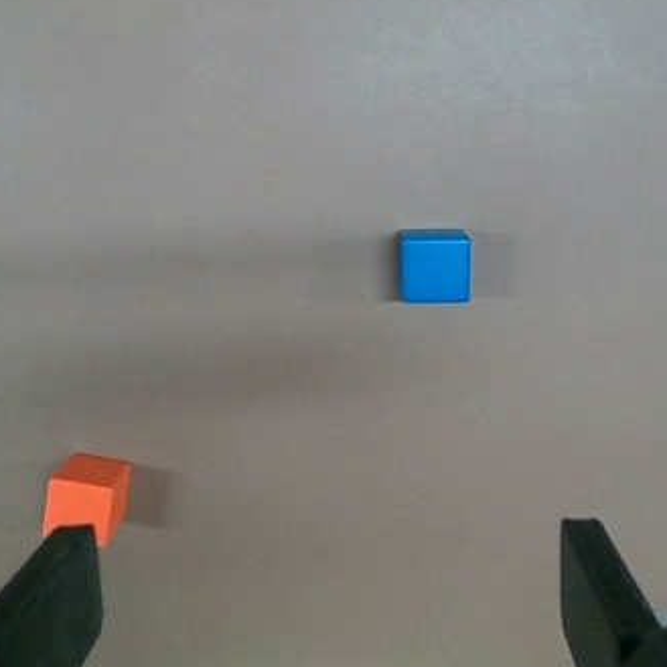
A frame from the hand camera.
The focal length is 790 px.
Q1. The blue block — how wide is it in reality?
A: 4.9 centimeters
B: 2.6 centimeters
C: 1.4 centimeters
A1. A: 4.9 centimeters

